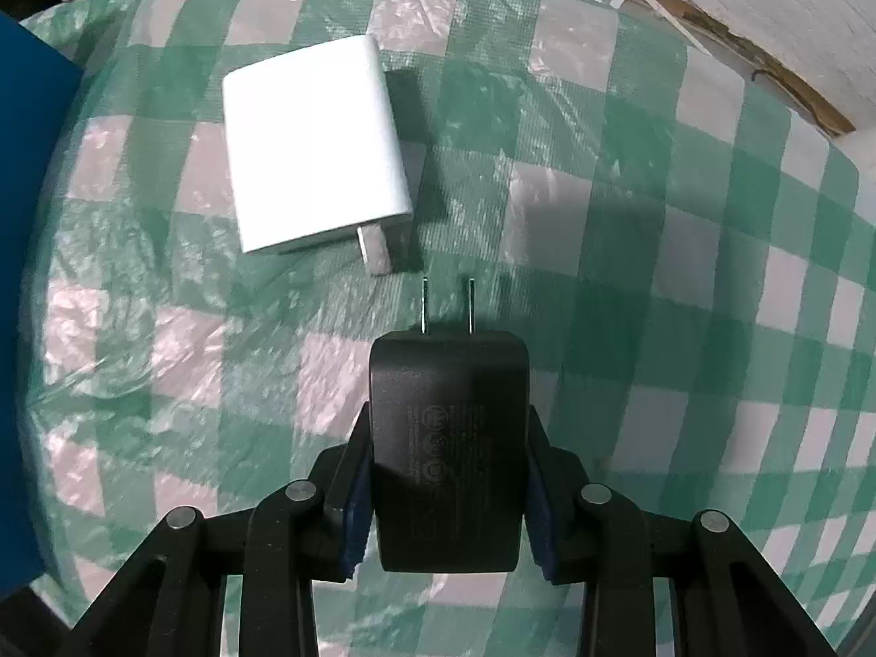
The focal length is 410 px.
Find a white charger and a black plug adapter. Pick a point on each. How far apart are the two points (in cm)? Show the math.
White charger: at (312, 141), depth ≈ 10.1 cm
Black plug adapter: at (447, 449), depth ≈ 8.6 cm
Difference across the image ≈ 8.5 cm
Depth difference = 10.1 − 8.6 = 1.5 cm
Straight-line distance = √(difference across the image² + depth difference²) = √(8.5² + 1.5²) = 8.6 cm
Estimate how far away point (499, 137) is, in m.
0.125
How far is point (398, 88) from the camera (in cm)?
12.5
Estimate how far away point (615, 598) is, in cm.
4.7
